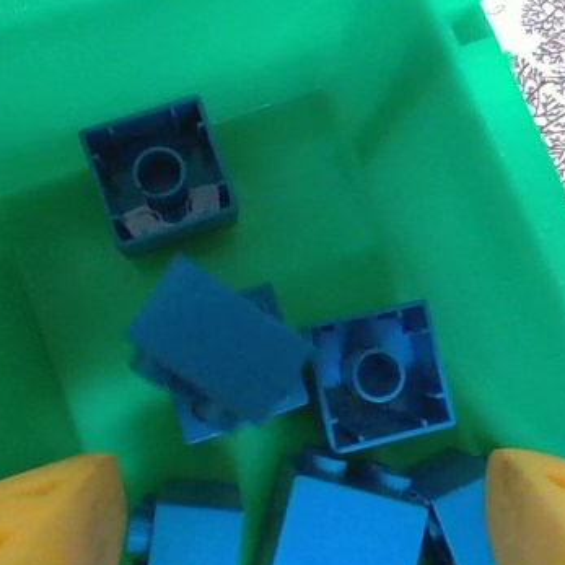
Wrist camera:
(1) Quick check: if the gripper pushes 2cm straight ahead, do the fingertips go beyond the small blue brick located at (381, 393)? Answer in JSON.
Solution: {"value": false}
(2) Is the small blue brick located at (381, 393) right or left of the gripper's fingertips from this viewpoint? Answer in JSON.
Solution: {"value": "right"}
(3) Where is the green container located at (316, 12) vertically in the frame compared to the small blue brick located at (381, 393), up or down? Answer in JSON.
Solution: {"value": "up"}
